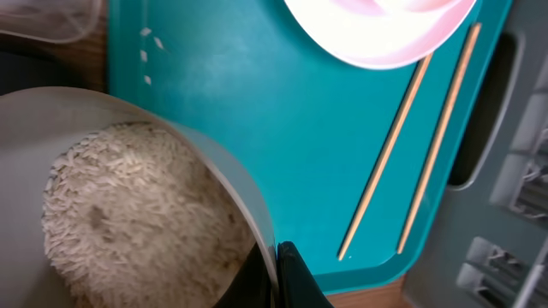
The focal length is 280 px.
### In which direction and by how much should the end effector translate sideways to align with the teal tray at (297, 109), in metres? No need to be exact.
Right 0.02 metres.

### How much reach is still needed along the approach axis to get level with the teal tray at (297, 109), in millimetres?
142 millimetres.

